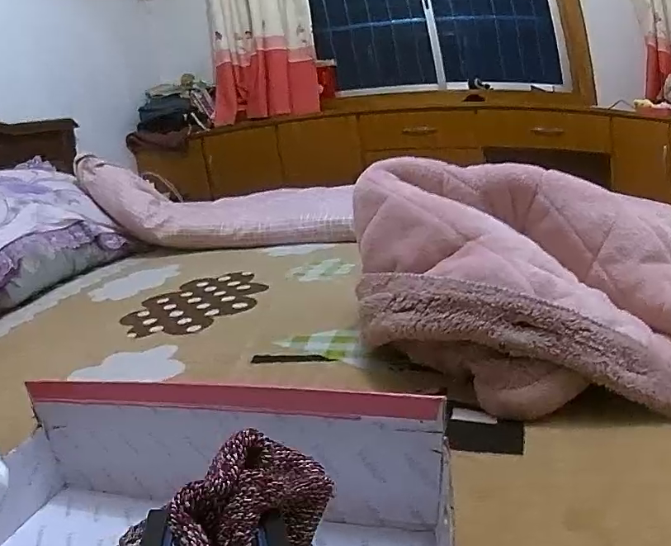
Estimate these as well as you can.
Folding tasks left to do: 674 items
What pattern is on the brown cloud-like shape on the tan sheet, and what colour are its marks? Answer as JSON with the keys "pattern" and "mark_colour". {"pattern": "polka dots", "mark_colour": "white"}
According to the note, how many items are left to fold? There are 674 items left to fold.
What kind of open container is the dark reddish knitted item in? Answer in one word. Box
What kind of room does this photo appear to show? It appears to be a bedroom.
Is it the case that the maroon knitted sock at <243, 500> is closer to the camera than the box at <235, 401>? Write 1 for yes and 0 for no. 1
